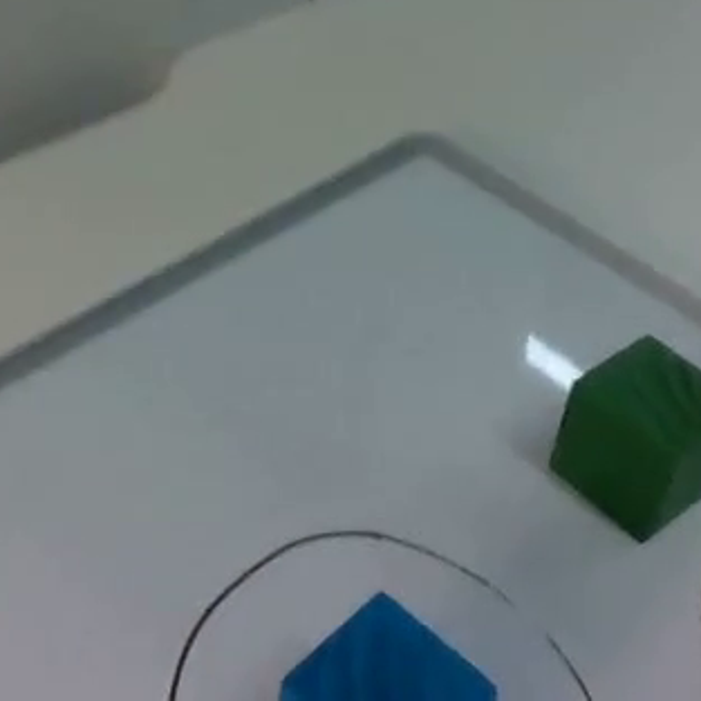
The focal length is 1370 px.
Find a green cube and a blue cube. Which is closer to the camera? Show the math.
Green cube: at (646, 440), depth ~ 53.1 cm
Blue cube: at (388, 664), depth ~ 43.7 cm
Comparison: 43.7 < 53.1
Closer to the camera: blue cube
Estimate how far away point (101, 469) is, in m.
0.56
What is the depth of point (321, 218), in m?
0.70
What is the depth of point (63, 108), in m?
0.79
